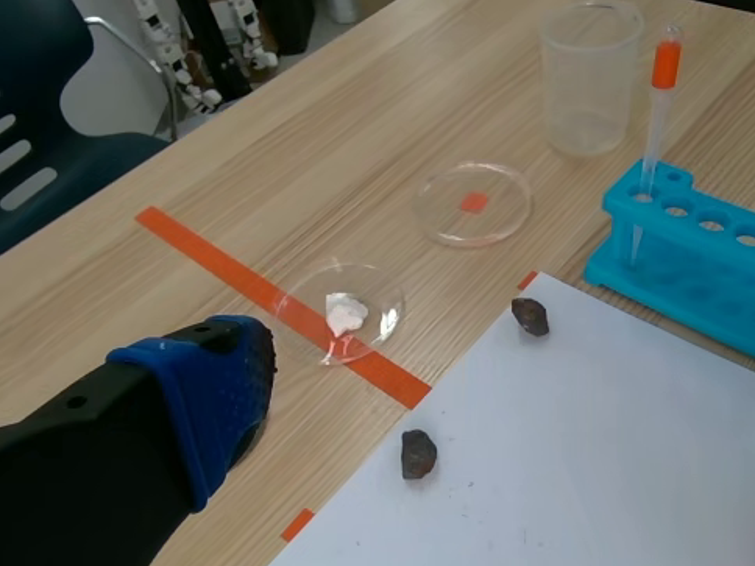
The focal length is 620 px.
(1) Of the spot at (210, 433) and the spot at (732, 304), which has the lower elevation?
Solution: spot at (732, 304)
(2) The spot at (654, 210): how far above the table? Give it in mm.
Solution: 73
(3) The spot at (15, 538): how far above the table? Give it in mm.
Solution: 262
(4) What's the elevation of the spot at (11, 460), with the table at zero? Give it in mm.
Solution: 267
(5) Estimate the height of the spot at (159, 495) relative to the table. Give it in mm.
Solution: 242
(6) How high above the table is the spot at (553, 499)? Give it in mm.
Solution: 0
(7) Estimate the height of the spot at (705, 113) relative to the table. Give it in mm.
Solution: 0
